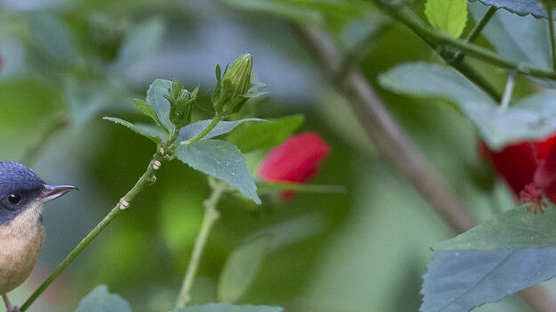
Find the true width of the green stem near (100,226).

3 millimetres

